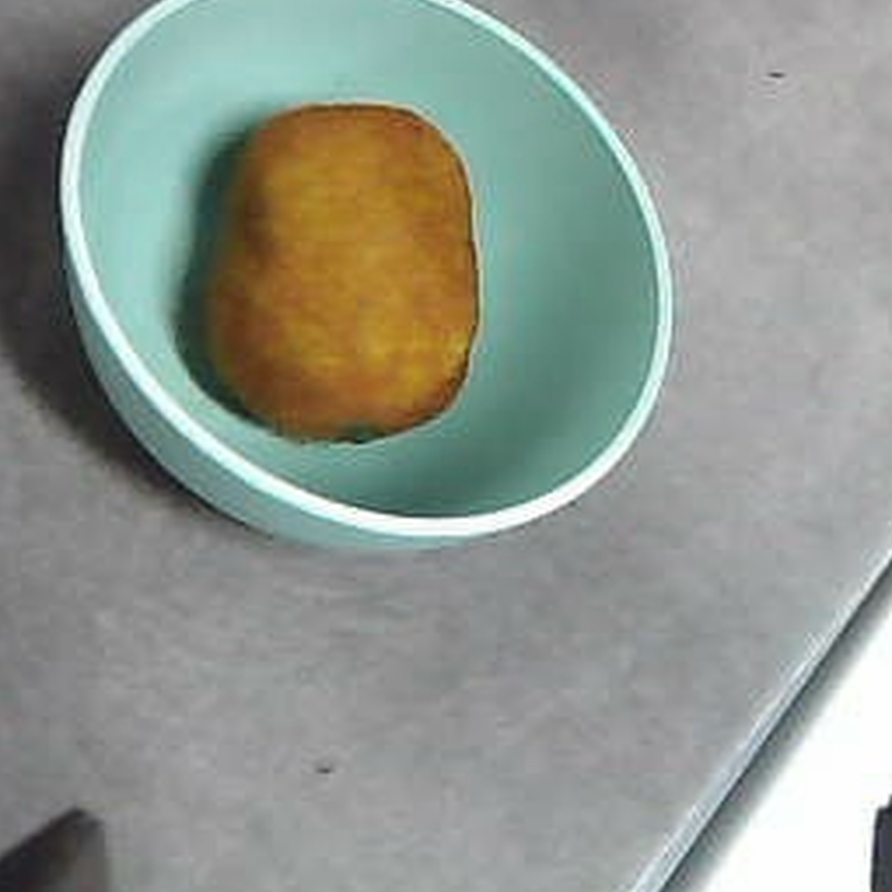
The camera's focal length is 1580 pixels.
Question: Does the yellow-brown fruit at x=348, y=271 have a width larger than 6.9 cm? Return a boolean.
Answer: False

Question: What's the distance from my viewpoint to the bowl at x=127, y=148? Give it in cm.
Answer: Maybe 30.6 cm.

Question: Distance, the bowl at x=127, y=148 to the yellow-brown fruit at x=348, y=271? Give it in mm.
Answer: Around 49 mm, point to point.

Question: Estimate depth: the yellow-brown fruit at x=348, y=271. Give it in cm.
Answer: It's roughly 30.5 cm from the lens.

